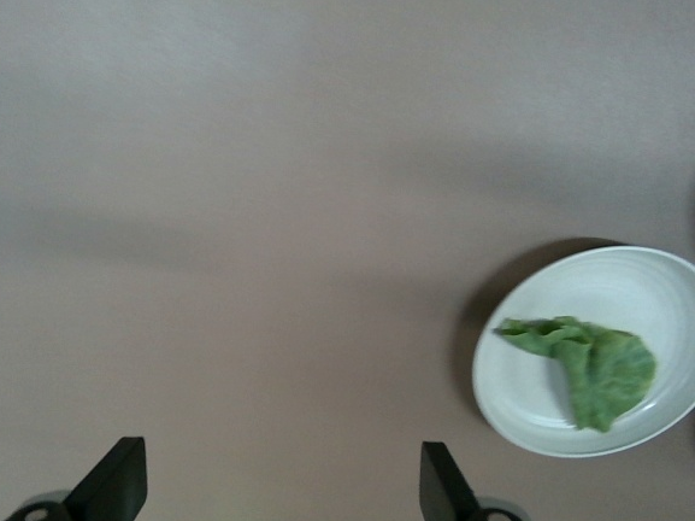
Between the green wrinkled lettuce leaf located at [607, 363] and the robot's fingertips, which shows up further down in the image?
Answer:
The robot's fingertips
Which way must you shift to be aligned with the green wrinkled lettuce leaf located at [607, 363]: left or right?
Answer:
Right
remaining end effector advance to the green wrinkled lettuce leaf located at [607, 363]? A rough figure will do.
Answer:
22 cm
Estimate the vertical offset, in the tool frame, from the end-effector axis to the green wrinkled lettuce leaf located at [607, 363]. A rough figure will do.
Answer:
2 cm down
